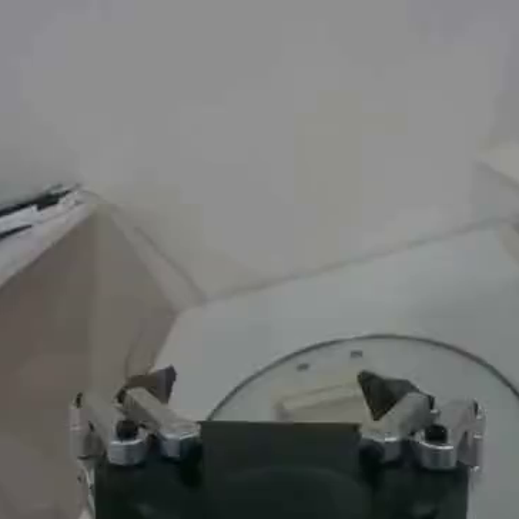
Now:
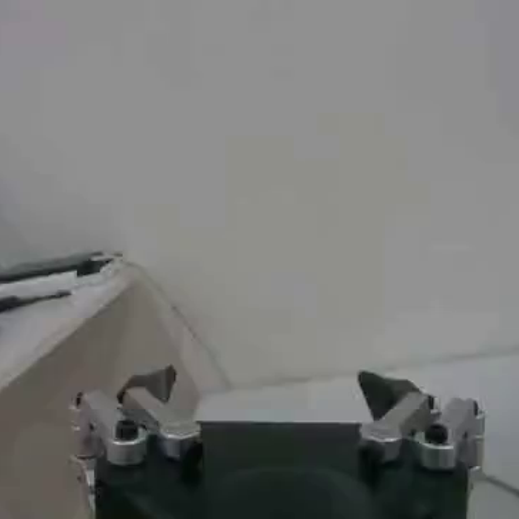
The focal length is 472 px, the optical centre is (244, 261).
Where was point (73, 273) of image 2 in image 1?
[33, 207]
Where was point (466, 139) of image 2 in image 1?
[402, 19]
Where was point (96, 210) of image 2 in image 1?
[48, 143]
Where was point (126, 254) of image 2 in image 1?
[84, 184]
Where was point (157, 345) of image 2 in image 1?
[131, 268]
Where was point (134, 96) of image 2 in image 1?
[63, 17]
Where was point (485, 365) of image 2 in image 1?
[439, 246]
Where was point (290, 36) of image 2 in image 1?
out of view
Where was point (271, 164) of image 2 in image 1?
[211, 72]
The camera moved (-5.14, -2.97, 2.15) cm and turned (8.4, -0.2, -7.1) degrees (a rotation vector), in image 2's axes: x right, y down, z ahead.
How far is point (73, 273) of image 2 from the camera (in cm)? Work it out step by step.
Match in image 1: (33, 207)
Lens distortion: small
Corrected for the turn = (33, 207) rotated by (-8.4, 0.2, 7.1) degrees = (41, 251)
Shift in x = 41 - 73 = -32 px
Pixels from centre = 41 - 244 = -203 px
Depth = (focal length * move right - pixels from centre * move ahead) / shift = (472 * (-5.14) - (-203) * 2.15) / (-32) = (-2426.08 - (-436.45)) / (-32) = -1989.63 / (-32) = 62.2 cm
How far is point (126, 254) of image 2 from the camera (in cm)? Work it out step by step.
Match in image 1: (84, 184)
Lens distortion: small
Corrected for the turn = (84, 184) rotated by (-8.4, 0.2, 7.1) degrees = (95, 235)
Shift in x = 95 - 126 = -31 px
Pixels from centre = 95 - 244 = -149 px
Depth = (focal length * move right - pixels from centre * move ahead) / shift = (472 * (-5.14) - (-149) * 2.15) / (-31) = (-2426.08 - (-320.35)) / (-31) = -2105.73 / (-31) = 67.9 cm
